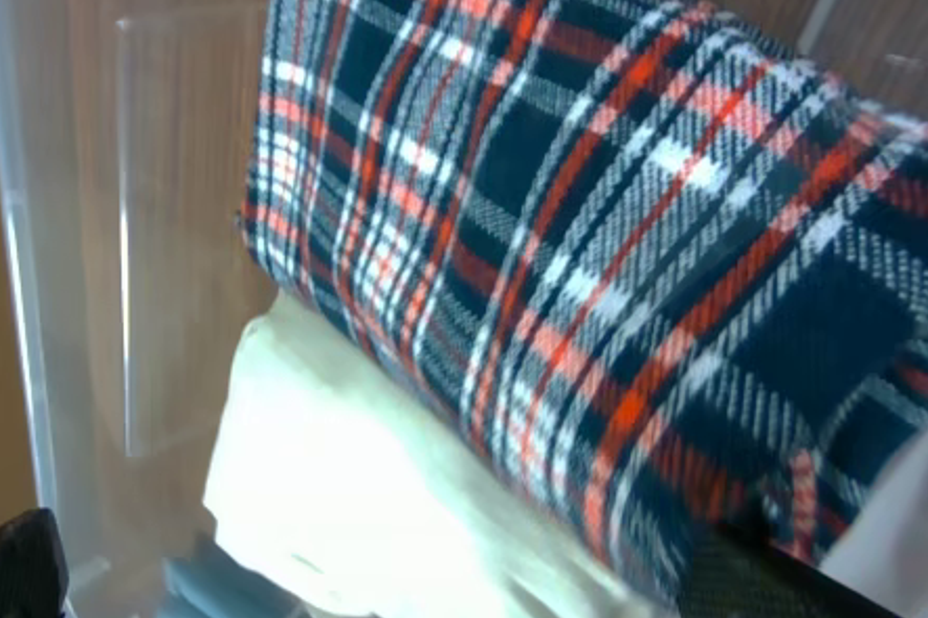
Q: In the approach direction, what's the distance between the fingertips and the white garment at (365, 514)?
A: 5.0 inches.
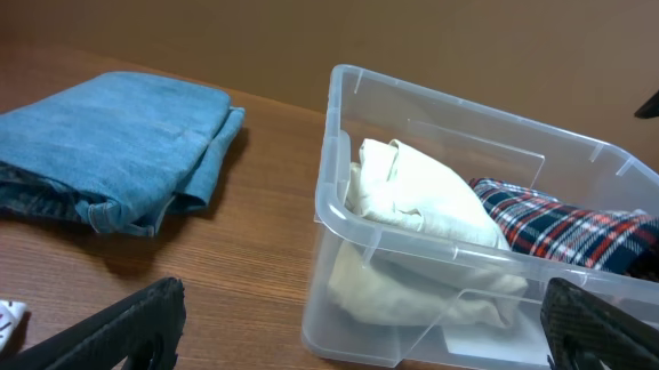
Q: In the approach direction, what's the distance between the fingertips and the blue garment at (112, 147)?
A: 8.3 inches.
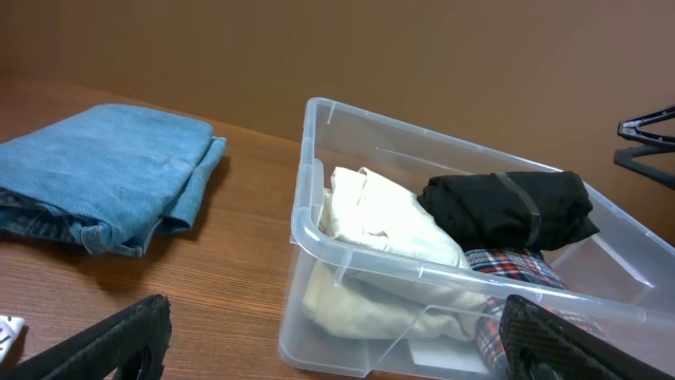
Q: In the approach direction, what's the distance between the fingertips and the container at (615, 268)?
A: 8.8 inches.
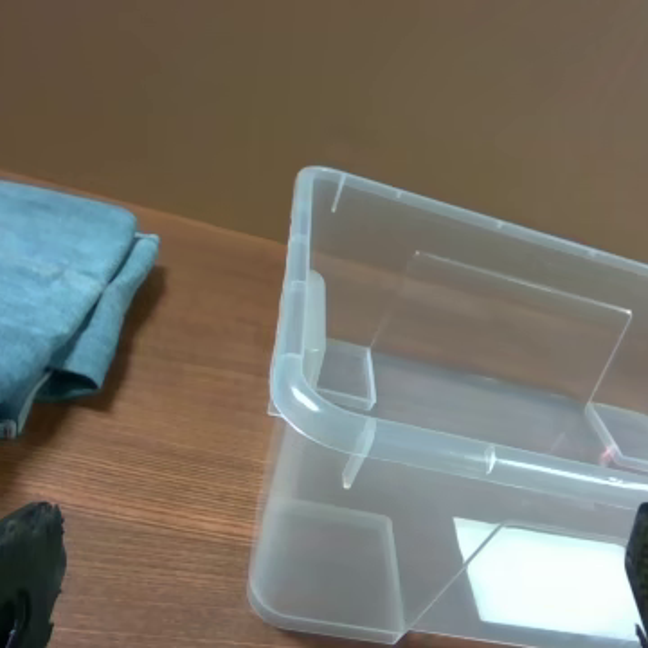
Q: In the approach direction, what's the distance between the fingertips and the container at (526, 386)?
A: 13.9 inches.
